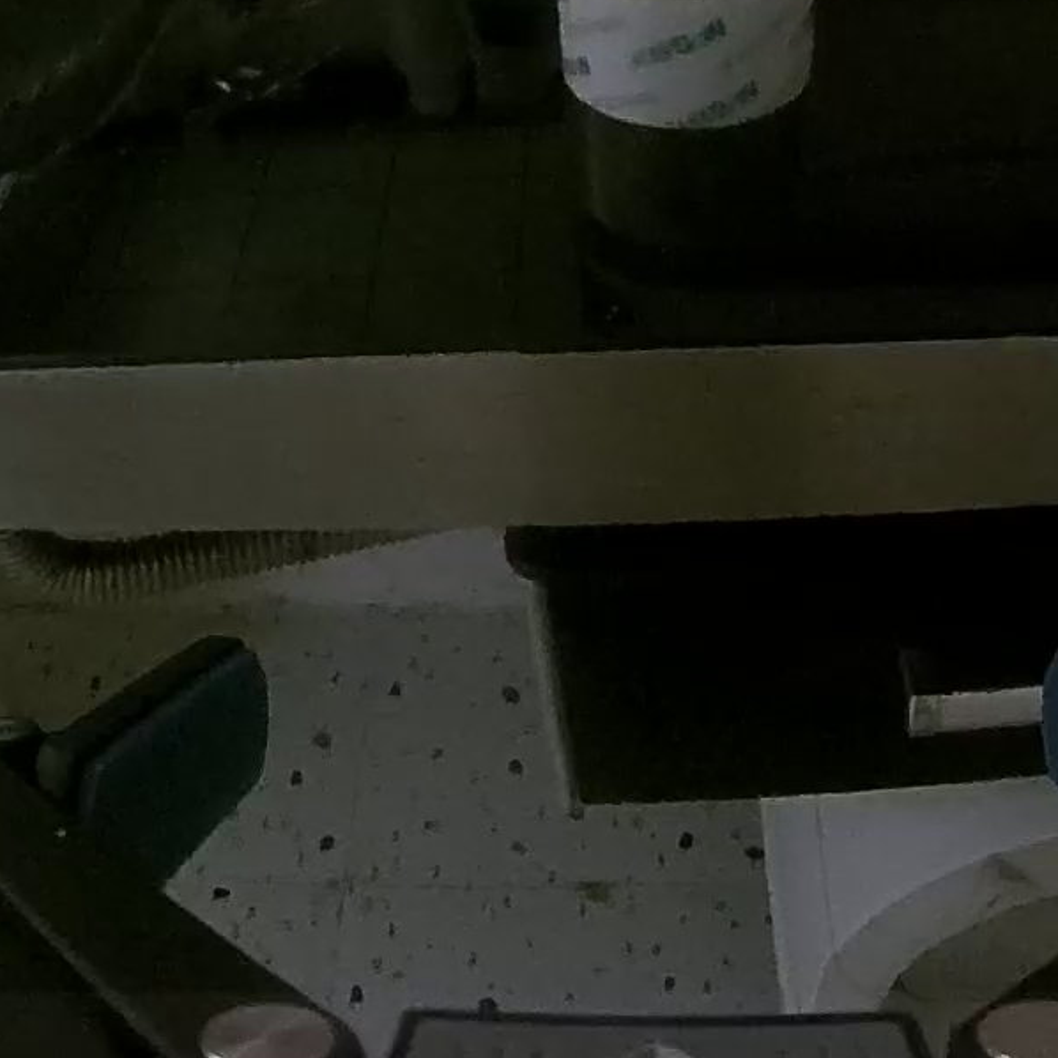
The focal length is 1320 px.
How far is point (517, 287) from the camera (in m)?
0.352
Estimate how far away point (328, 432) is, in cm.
34.8
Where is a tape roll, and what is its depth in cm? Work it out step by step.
Pixel: (685, 0)
Edge pixels: (559, 10), (811, 10)
Size in pixels = 811 − 559 = 252 px
Physical size ≈ 7.7 cm
Distance = focal length × physical size ÷ size in pixels = 1320 × 7.7 ÷ 252 = 40.3 cm
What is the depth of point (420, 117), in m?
0.414
